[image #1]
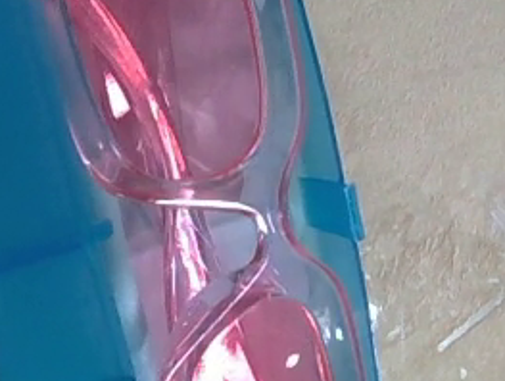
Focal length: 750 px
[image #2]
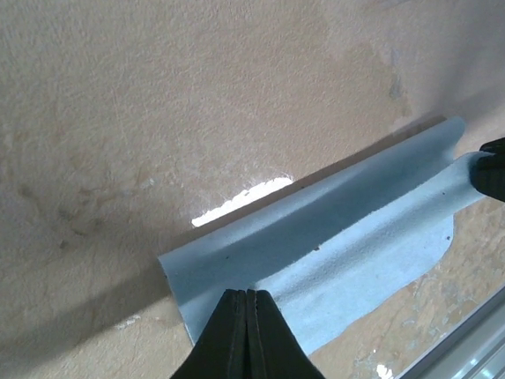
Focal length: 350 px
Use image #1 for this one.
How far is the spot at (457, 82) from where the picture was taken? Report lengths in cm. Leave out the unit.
19.3
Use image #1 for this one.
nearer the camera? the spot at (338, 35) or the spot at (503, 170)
spot at (338, 35)
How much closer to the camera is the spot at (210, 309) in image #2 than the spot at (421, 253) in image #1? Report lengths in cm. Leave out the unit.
8.0
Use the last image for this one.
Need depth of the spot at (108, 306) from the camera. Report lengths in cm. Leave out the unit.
9.7
